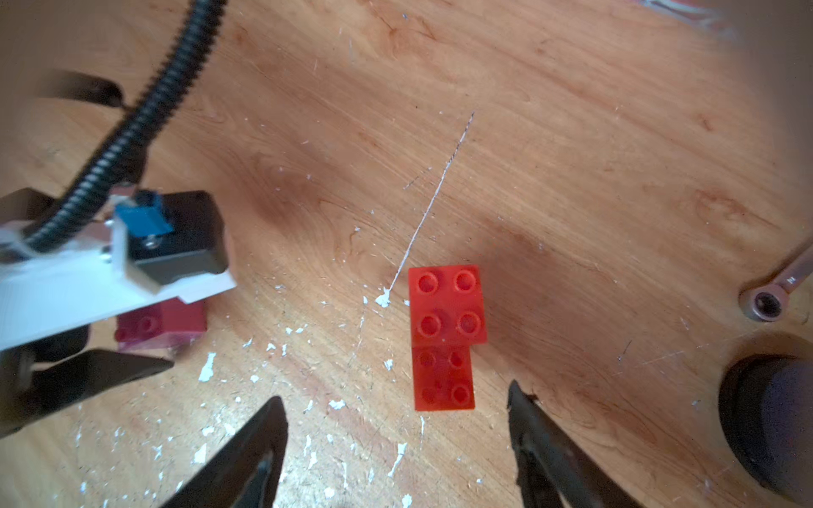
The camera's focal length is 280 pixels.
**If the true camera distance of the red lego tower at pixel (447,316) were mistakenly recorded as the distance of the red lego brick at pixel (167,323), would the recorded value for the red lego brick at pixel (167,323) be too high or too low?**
Too low.

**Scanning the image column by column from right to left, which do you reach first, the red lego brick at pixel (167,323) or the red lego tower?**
The red lego tower.

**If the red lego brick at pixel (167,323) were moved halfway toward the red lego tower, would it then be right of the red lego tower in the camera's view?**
No.

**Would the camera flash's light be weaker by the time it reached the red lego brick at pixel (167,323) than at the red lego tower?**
Yes.

